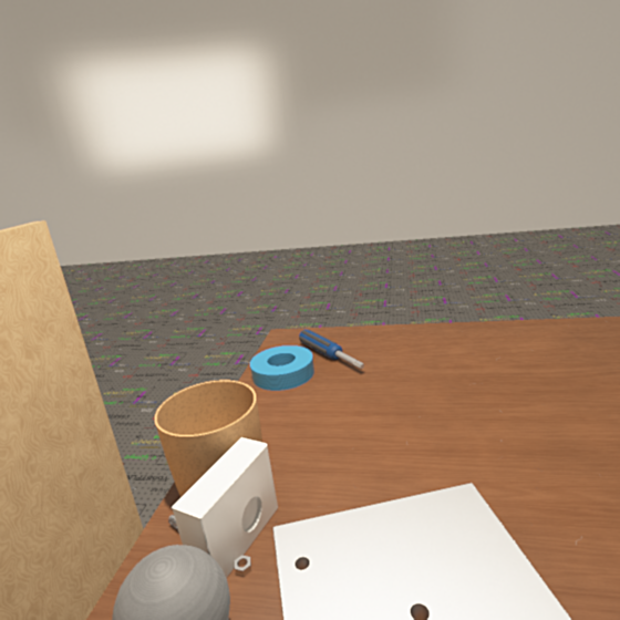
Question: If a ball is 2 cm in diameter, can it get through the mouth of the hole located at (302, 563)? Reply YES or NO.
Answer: NO.

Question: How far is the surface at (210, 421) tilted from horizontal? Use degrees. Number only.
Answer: 87

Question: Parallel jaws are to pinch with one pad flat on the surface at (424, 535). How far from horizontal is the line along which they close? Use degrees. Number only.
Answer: 90

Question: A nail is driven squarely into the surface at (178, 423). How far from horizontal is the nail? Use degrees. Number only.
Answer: 2

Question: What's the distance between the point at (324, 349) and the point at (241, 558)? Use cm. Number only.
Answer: 28

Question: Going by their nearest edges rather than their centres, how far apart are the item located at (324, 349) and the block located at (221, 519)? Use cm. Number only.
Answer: 19

